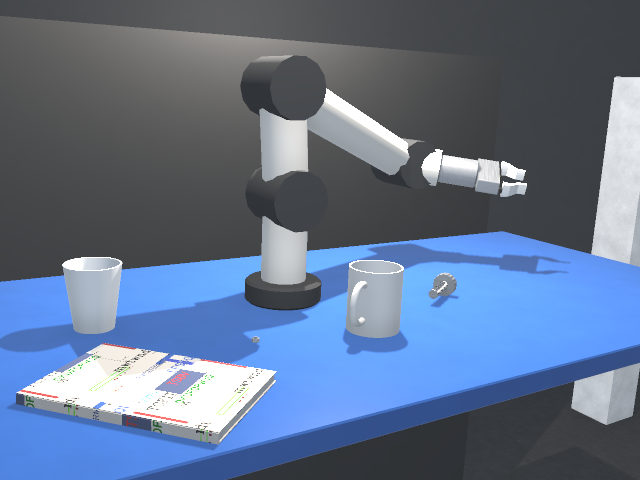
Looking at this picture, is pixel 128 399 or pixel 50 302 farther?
pixel 50 302

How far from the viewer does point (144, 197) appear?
1321 millimetres

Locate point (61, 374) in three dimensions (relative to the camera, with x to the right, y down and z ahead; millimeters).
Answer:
(-288, 150, 775)

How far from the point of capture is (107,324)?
943 millimetres

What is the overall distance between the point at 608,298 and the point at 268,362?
2.185 feet

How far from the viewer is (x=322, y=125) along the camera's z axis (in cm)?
110.7

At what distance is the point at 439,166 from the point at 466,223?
1.577ft

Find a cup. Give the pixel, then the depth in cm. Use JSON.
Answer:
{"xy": [93, 292], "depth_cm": 91.6}

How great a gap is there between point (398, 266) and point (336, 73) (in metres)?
0.633

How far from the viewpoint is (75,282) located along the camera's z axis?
0.912m

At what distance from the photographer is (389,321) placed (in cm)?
96.9

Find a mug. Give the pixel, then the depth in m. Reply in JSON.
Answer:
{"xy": [374, 298], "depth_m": 0.957}

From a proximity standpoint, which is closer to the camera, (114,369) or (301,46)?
(114,369)

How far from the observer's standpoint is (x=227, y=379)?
0.781 meters

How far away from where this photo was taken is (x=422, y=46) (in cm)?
338.0

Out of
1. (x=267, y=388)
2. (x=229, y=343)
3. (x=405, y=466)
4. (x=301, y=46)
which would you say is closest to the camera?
(x=267, y=388)

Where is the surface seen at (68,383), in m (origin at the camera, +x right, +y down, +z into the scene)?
(-0.272, 0.155, 0.753)

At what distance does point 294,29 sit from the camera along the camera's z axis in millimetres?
3251

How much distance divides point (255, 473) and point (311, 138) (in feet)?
2.526
